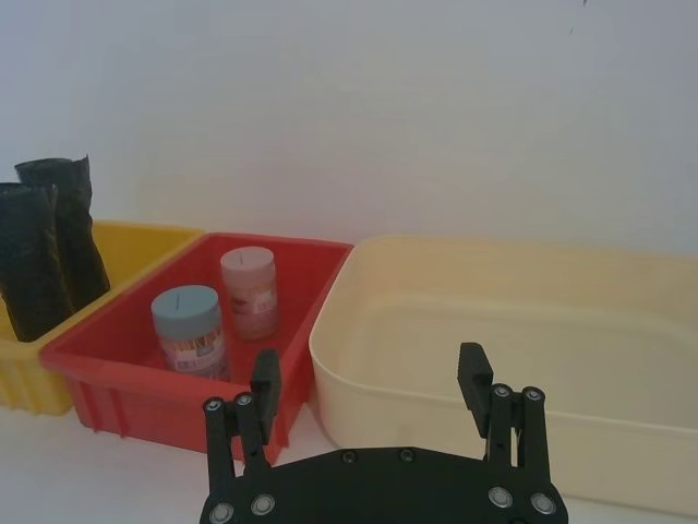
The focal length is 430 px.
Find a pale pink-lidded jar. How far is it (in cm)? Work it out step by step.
Pixel: (248, 268)
Opposite edges: (245, 247), (258, 337)
Apparent span = √((258 - 245)² + (337 - 247)²) = 91 px
Physical span ≈ 8.4 cm
Depth = focal length × physical span / apparent span = 430 × 8.4 / 91 = 39.7 cm
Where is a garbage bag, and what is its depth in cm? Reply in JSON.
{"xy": [81, 261], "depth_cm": 41.2}
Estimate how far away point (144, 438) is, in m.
0.310
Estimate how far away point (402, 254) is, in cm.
45.8
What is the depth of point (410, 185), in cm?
47.0
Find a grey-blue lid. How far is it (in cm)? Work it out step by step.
Pixel: (185, 311)
Opposite edges: (153, 318), (219, 307)
Apparent span = √((219 - 153)² + (318 - 307)²) = 67 px
Physical span ≈ 4.5 cm
Depth = focal length × physical span / apparent span = 430 × 4.5 / 67 = 28.9 cm
